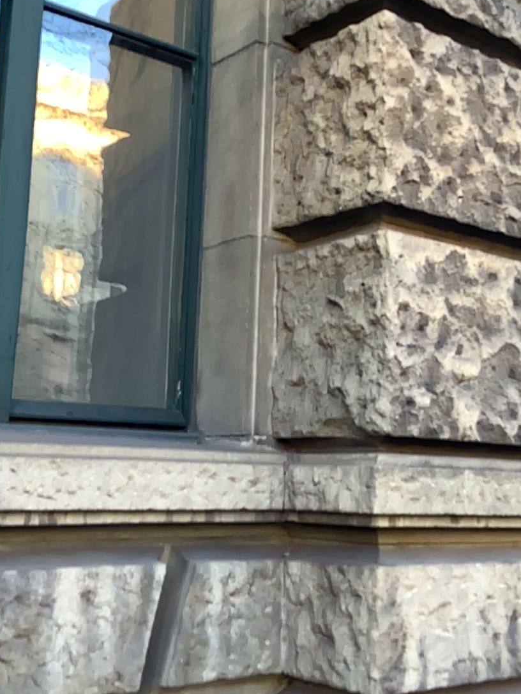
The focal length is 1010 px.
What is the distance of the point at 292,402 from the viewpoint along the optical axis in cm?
232

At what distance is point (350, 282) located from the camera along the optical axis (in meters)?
2.27

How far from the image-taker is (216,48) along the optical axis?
263 centimetres

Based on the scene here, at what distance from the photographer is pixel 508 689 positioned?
91.4 inches

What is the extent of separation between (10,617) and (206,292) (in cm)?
95

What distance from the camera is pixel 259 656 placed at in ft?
7.11

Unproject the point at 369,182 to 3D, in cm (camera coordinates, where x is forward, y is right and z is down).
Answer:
(223, 24, -37)

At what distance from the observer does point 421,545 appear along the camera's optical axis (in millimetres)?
2314

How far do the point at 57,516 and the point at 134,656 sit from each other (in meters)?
0.33

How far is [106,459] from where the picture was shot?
2045 mm

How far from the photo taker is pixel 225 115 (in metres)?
2.58

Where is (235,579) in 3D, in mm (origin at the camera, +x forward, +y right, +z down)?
(2167, -51, 485)

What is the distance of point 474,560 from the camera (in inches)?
92.9

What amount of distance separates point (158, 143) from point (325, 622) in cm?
183

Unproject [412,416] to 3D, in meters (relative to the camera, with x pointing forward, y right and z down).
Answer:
(2.21, 0.33, 0.15)
